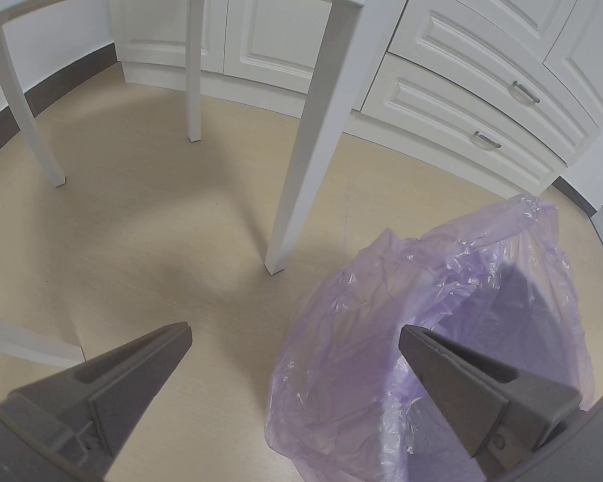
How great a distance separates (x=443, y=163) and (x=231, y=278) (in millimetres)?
730

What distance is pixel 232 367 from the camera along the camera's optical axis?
0.944 feet

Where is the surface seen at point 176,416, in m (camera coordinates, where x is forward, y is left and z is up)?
(0.235, 0.155, -0.230)

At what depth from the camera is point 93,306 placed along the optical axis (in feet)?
0.873

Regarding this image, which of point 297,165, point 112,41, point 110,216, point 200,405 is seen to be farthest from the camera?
point 112,41

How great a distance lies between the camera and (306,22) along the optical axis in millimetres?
394

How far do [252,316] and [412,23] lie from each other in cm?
67.1

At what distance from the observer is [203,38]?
17.27 inches

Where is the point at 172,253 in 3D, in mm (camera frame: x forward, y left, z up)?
(344, 207, -24)

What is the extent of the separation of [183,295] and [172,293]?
1.7 cm

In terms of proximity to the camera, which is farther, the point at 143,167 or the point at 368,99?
the point at 368,99

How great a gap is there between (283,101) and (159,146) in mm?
367

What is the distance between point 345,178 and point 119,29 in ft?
2.681

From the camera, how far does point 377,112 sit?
1.860ft

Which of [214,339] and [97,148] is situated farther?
[97,148]

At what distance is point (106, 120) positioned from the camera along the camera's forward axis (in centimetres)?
45.5

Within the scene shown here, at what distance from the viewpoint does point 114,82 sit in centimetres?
55.2

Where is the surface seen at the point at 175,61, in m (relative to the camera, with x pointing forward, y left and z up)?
(0.495, 0.367, 0.514)

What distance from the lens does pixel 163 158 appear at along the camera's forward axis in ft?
1.441

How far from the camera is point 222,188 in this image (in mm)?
435

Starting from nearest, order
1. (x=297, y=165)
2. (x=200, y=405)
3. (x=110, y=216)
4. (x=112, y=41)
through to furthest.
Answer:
1. (x=297, y=165)
2. (x=200, y=405)
3. (x=110, y=216)
4. (x=112, y=41)

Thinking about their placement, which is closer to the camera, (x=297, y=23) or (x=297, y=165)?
(x=297, y=165)

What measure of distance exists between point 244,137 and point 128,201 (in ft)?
1.028
